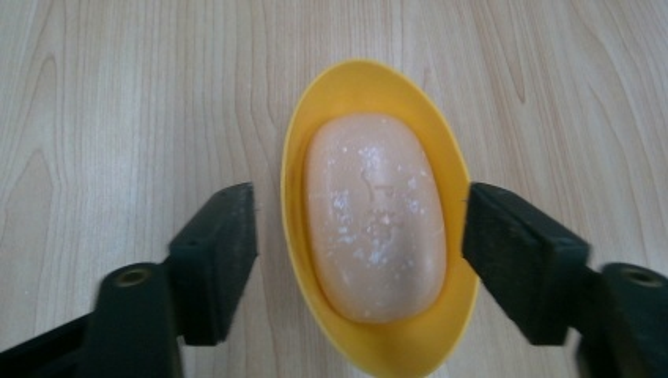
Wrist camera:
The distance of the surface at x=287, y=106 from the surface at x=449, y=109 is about 9.9 cm.
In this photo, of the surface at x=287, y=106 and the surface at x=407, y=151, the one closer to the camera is the surface at x=407, y=151.
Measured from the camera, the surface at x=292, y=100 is 20.4 cm away.
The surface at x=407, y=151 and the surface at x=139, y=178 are 14.4 cm apart.
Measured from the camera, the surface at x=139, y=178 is 18.7 cm away.
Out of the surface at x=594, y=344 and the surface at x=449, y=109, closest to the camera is the surface at x=594, y=344.
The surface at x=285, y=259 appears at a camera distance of 18.1 cm.
